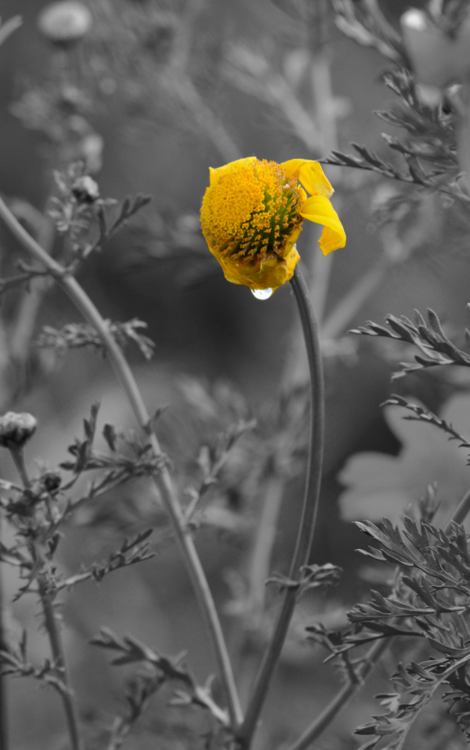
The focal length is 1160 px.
Input: From the camera, how far is the yellow petal at pixel (x=327, y=219)? Tell me briefly.
Output: 17.8 cm.
Input: From the camera, how far is the leaf cluster at pixel (x=162, y=669)? Tell me briefly.
Output: 21.6 cm.
Input: From the camera, how far is the green flower stem at pixel (x=305, y=516)? Tell me briefly.
Output: 19.3 cm.
Input: From the camera, how far is the pollen covered center? Tell me briefly.
Output: 17.5 cm.
Input: How wide is the pollen covered center, so I know how far to open the claw? Tell me briefly.
Output: About 1.7 cm across.
